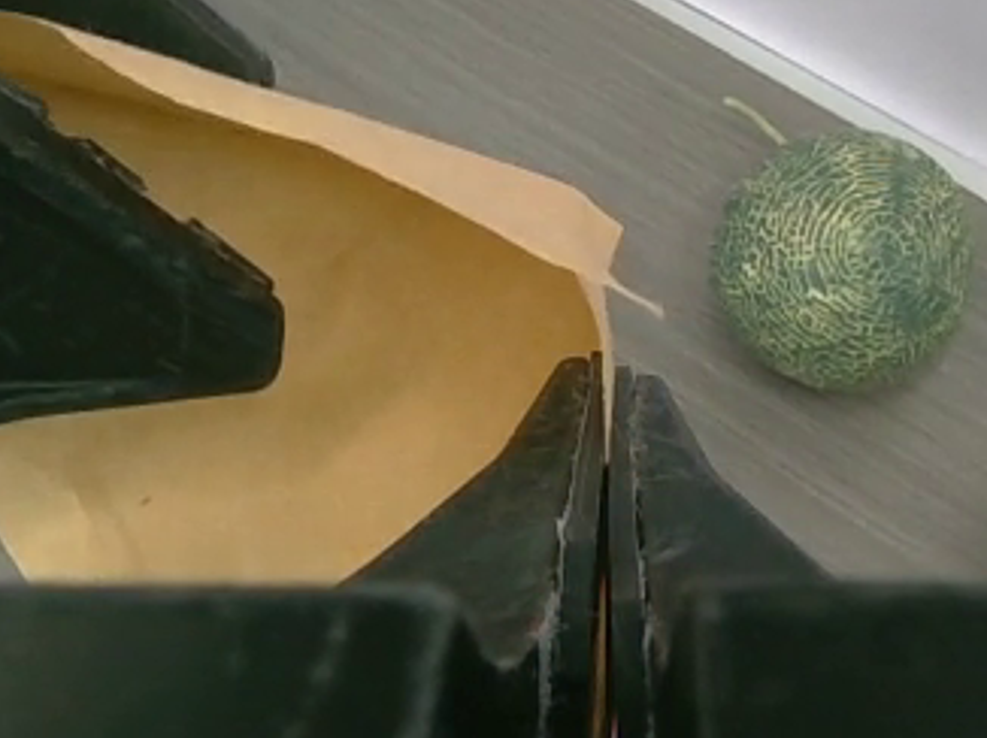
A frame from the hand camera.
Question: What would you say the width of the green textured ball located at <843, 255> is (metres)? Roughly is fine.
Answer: 0.11 metres

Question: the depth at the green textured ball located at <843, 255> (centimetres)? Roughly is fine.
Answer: 50 centimetres

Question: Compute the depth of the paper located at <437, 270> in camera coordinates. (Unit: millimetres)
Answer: 167 millimetres

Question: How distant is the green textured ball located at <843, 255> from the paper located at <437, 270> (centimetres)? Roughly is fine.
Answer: 35 centimetres

